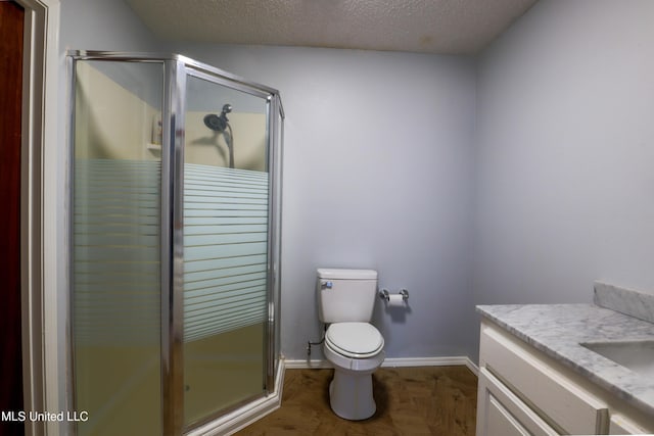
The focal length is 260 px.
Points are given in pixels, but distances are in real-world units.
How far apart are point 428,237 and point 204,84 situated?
5.77 feet

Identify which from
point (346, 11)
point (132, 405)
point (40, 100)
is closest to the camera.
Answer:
point (40, 100)

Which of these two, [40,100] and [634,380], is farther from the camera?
[40,100]

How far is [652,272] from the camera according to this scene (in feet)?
3.01

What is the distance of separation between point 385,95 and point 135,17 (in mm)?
1706

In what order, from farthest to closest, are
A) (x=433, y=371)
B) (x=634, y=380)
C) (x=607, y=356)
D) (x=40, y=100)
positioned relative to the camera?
(x=433, y=371) → (x=40, y=100) → (x=607, y=356) → (x=634, y=380)

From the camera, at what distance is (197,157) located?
4.28 feet

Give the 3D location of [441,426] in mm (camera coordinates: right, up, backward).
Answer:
(644, -1168, -1436)

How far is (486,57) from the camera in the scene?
1.84 meters

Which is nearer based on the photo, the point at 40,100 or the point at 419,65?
the point at 40,100

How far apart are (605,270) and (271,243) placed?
1599 mm

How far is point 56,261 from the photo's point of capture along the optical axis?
1109 millimetres

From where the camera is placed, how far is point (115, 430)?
49.6 inches

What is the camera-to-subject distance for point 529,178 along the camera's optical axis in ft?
4.77

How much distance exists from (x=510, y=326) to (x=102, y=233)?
5.75ft

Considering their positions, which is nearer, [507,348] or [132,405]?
[507,348]

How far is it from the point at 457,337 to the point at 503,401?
130cm

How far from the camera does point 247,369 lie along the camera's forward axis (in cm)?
153

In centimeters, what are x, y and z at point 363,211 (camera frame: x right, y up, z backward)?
(27, 5, -194)

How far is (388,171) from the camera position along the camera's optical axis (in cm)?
194

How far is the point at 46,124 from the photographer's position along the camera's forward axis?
103 centimetres

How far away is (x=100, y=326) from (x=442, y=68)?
2.68 metres

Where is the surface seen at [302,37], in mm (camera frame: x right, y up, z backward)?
(-167, 1260, -1785)
